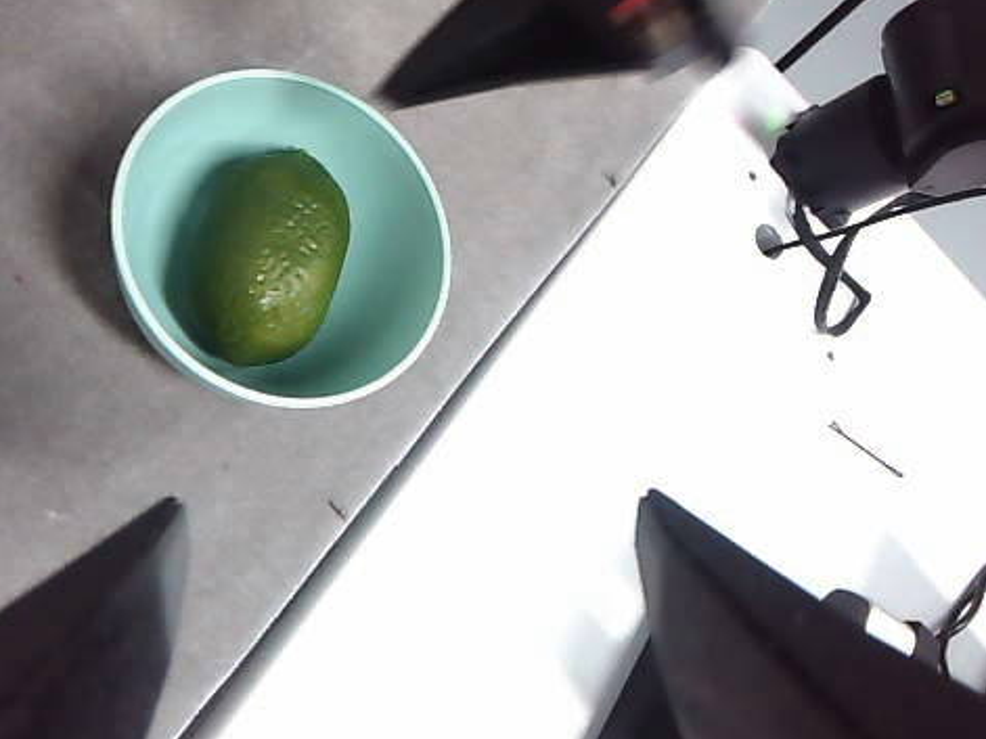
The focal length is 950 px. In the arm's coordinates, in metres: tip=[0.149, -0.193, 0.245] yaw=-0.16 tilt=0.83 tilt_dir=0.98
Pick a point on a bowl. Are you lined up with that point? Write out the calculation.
Bowl: at (421, 239)
Going straight down, the gripper lands at: (132, 614)
Error right in the image: about 0.083 m
Error up in the image: about 0.132 m
Image right, in the arm's axes = (cos(yaw), sin(yaw)) = (cos(-0.16), sin(-0.16)) = (0.987, -0.159)
Image up, in the arm's axes = (-sin(yaw), cos(yaw)) = (0.159, 0.987)
Move = error right * image right + error up * image up = 0.083 * (0.987, -0.159) + 0.132 * (0.159, 0.987) = (0.103, 0.117) m
Goal = tip + move = (0.149, -0.193) + (0.103, 0.117) = (0.252, -0.076) m
Length of the move = sqrt(0.103^2 + 0.117^2) = 0.156 m
Lined up (within 0.02 m)? 0.156 >= 0.02, so no
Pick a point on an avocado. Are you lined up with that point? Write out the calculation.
Avocado: at (271, 252)
Going straight down, the gripper lands at: (132, 614)
Error right in the image: about 0.024 m
Error up in the image: about 0.113 m
Image right, in the arm's axes = (cos(yaw), sin(yaw)) = (cos(-0.16), sin(-0.16)) = (0.987, -0.159)
Image up, in the arm's axes = (-sin(yaw), cos(yaw)) = (0.159, 0.987)
Move = error right * image right + error up * image up = 0.024 * (0.987, -0.159) + 0.113 * (0.159, 0.987) = (0.042, 0.108) m
Goal = tip + move = (0.149, -0.193) + (0.042, 0.108) = (0.191, -0.085) m
Length of the move = sqrt(0.042^2 + 0.108^2) = 0.116 m
Lined up (within 0.02 m)? 0.116 >= 0.02, so no
